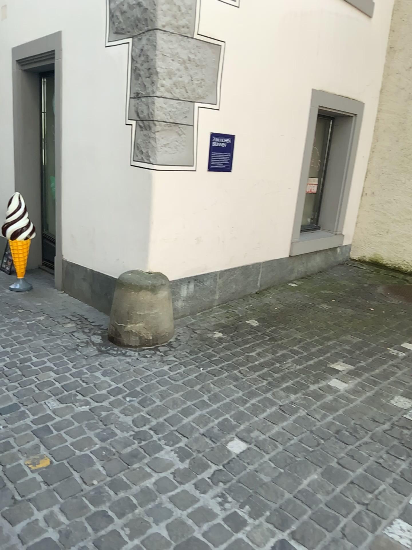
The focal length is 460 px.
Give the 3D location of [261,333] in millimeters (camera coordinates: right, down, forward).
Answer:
(413, 448, 3441)

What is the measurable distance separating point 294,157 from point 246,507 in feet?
10.5

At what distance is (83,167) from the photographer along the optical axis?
3.92m

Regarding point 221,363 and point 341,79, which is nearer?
point 221,363

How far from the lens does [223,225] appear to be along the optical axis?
3.77 meters

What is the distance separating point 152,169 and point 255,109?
44.3 inches

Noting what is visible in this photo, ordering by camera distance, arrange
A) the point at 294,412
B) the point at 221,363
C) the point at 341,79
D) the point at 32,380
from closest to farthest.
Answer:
the point at 294,412, the point at 32,380, the point at 221,363, the point at 341,79

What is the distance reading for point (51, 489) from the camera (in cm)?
182

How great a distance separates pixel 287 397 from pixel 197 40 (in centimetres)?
240

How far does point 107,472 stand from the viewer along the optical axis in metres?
1.93

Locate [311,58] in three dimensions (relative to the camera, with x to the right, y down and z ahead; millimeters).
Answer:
(934, -1927, 4098)

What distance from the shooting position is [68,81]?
3.92m

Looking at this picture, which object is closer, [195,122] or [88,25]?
[195,122]

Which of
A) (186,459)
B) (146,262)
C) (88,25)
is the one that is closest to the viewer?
(186,459)

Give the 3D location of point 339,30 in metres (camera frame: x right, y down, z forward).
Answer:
(1.27, -2.33, 4.39)

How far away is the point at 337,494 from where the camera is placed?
184 centimetres

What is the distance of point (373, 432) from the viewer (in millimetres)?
2262

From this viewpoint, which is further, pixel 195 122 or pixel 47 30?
pixel 47 30

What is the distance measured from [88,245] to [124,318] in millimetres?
1107

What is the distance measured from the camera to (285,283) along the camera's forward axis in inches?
182

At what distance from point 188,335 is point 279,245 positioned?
152 centimetres

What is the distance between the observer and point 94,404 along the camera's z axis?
2.45 m

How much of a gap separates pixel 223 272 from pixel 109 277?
95cm
